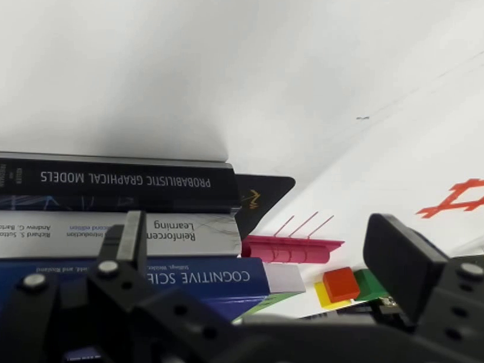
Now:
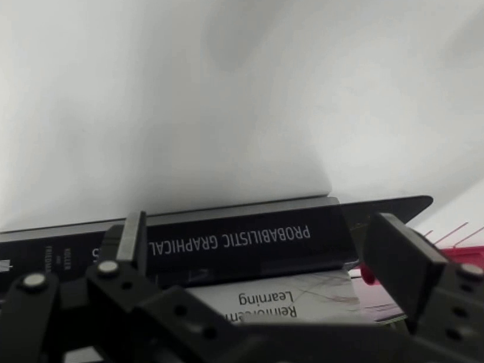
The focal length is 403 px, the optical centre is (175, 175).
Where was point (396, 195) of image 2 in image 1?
[271, 173]
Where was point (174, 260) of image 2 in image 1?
[108, 189]
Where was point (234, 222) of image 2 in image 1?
[156, 169]
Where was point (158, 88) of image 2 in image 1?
[129, 36]
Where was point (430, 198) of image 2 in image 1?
[293, 181]
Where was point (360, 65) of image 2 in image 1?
[257, 52]
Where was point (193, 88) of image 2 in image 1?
[152, 43]
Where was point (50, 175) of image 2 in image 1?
[25, 96]
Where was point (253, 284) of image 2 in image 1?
[166, 216]
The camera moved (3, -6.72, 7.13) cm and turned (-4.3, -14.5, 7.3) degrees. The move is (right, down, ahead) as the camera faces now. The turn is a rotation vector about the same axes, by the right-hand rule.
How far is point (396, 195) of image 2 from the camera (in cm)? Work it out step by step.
In image 1: (271, 173)
Lens distortion: small
Corrected for the turn = (271, 173) rotated by (4.3, 14.5, -7.3) degrees = (386, 120)
Disparity in y = 120 - 195 = -75 px
Pixels from centre = 120 - 175 = -55 px
Depth = (focal length * move down - pixels from centre * move ahead) / disparity = (403 * (-6.72) - (-55) * 7.13) / (-75) = (-2708.16 - (-392.15)) / (-75) = -2316.01 / (-75) = 30.9 cm
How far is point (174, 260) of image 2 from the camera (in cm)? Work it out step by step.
In image 1: (108, 189)
Lens distortion: small
Corrected for the turn = (108, 189) rotated by (4.3, 14.5, -7.3) degrees = (211, 161)
Disparity in y = 161 - 260 = -99 px
Pixels from centre = 161 - 175 = -14 px
Depth = (focal length * move down - pixels from centre * move ahead) / disparity = (403 * (-6.72) - (-14) * 7.13) / (-99) = (-2708.16 - (-99.82)) / (-99) = -2608.34 / (-99) = 26.3 cm
